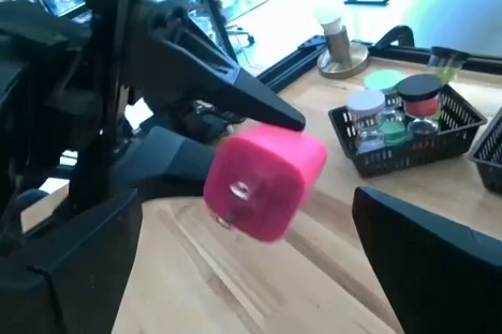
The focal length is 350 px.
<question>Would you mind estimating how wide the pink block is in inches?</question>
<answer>About 1.4 in.</answer>
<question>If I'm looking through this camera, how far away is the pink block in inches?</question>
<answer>About 4.8 in.</answer>
